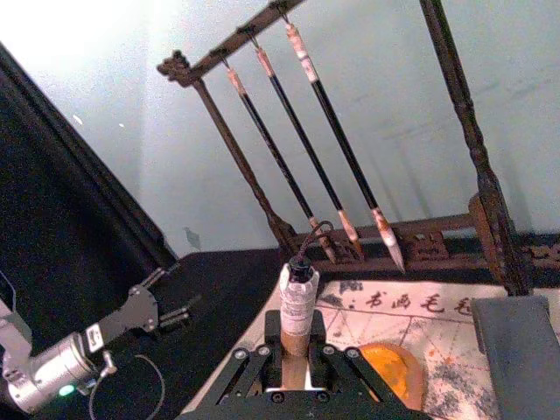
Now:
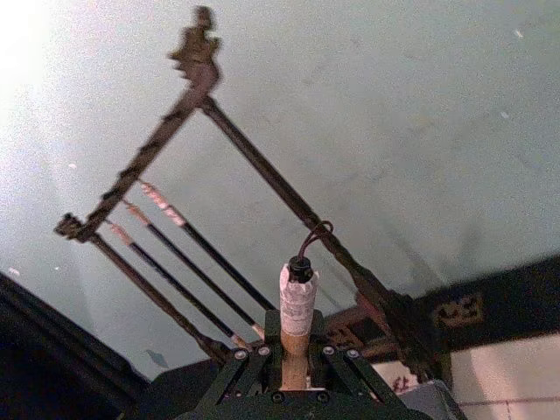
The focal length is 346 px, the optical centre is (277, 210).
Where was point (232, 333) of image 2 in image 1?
[311, 214]
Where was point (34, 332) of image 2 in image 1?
[86, 182]
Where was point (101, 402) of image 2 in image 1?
[134, 262]
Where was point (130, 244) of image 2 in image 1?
[241, 95]
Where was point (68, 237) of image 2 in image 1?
[169, 78]
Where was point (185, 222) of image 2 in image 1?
[317, 79]
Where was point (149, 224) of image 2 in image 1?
[272, 75]
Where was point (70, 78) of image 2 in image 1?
out of view
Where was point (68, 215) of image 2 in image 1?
[177, 53]
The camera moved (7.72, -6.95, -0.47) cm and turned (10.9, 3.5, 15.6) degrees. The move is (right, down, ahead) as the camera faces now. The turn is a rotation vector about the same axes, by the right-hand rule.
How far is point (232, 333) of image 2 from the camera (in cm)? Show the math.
Match in image 1: (311, 214)
Lens distortion: small
Corrected for the turn = (311, 214) rotated by (-10.9, -3.5, -15.6) degrees = (299, 273)
Parallax in x = 299 − 232 = 67 px
Pixels from centre = 299 − 277 = 22 px
Depth = (focal length × move right − pixels from centre × move ahead) ÷ parallax = (346 × 7.72 − 22 × (-0.47)) ÷ 67 = (2671.12 − (-10.34)) ÷ 67 = 2681.46 ÷ 67 = 40.0 cm
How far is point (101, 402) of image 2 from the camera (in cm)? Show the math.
Match in image 1: (134, 262)
Lens distortion: small
Corrected for the turn = (134, 262) rotated by (-10.9, -3.5, -15.6) degrees = (130, 378)
Parallax in x = 130 − 101 = 29 px
Pixels from centre = 130 − 277 = -147 px
Depth = (focal length × move right − pixels from centre × move ahead) ÷ parallax = (346 × 7.72 − (-147) × (-0.47)) ÷ 29 = (2671.12 − 69.09) ÷ 29 = 2602.03 ÷ 29 = 89.7 cm
